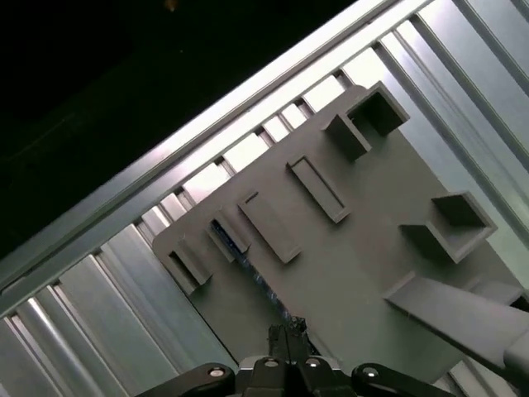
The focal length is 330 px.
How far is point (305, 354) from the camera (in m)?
0.130
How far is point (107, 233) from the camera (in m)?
0.253
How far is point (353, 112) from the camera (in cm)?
23.0
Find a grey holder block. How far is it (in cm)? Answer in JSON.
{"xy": [458, 227], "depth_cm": 24.1}
